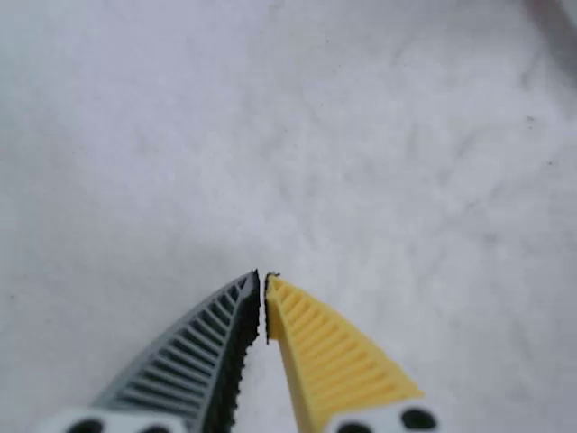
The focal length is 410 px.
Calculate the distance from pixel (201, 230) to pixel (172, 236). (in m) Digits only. 0.010
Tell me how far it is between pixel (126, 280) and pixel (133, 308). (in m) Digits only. 0.010
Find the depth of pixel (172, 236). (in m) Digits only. 0.146
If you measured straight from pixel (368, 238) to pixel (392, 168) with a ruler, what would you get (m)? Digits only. 0.028
